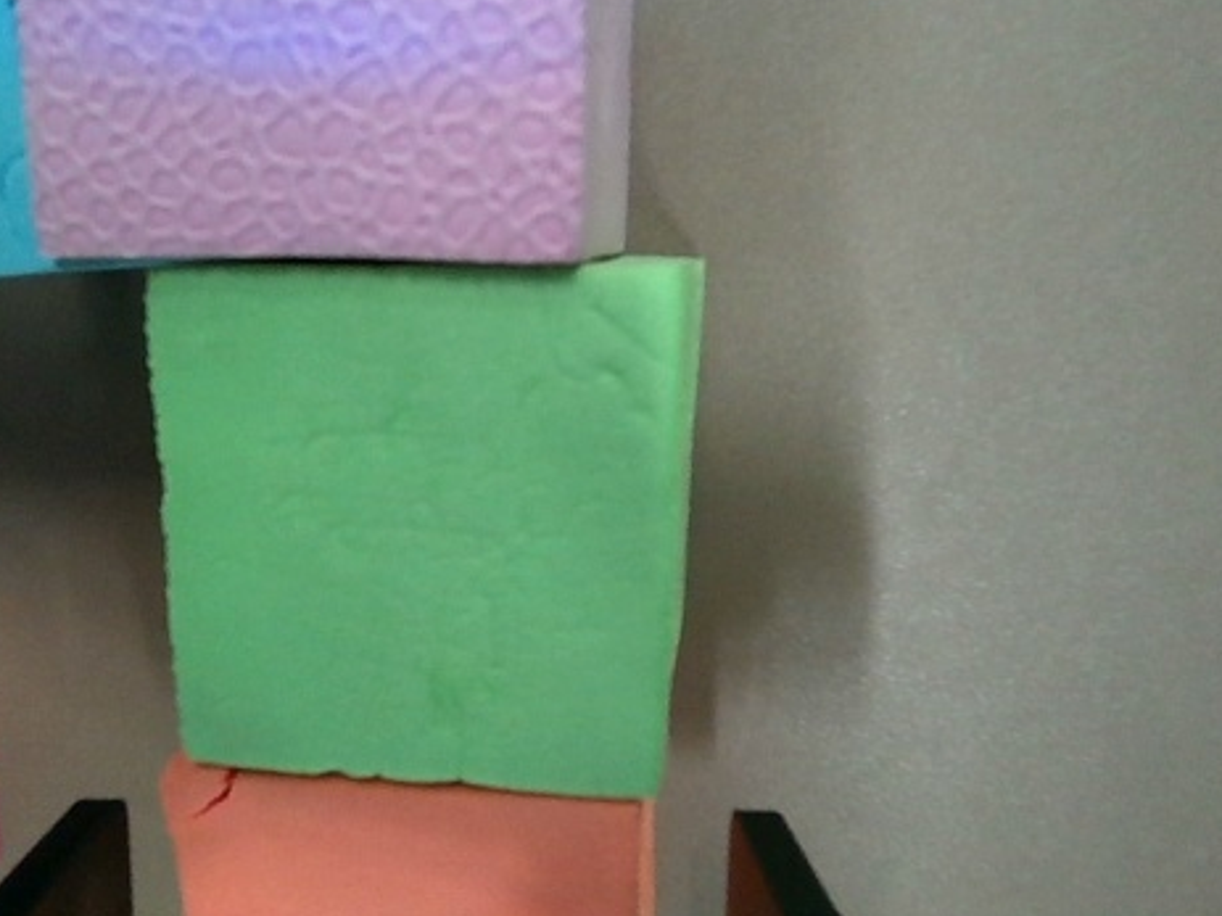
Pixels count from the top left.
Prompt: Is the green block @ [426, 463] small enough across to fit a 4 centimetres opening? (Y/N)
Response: N

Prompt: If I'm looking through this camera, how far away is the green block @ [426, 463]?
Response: Along the camera's viewing axis, the green block @ [426, 463] is 0.112 metres out.

